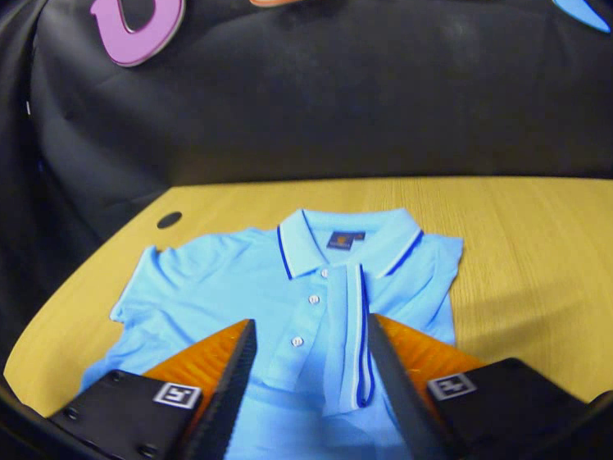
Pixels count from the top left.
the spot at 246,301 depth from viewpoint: 245 mm
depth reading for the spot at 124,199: 574 mm
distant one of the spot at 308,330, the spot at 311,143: the spot at 311,143
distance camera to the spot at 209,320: 228 mm
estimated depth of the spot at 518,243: 206 mm
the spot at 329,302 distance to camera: 206 mm
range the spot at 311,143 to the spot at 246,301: 270 mm
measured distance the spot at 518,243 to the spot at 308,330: 230 mm
